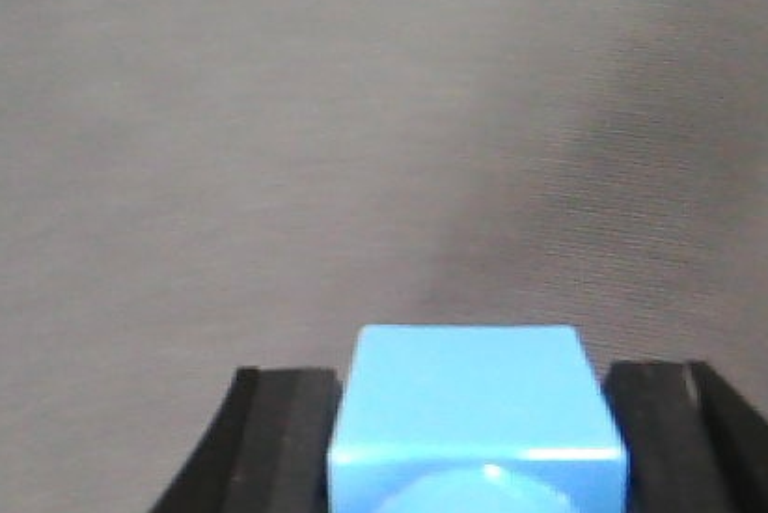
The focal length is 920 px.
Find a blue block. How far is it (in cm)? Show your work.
Location: (480, 457)
Opposite edges: (330, 495), (625, 495)
Apparent span = 625 − 330 = 295 px
True span ≈ 2.8 cm
Distance = focal length × true span ÷ apparent span = 920 × 2.8 ÷ 295 = 8.7 cm
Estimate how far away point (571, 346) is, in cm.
10.7
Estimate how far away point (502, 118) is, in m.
0.282
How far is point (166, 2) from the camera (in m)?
0.295
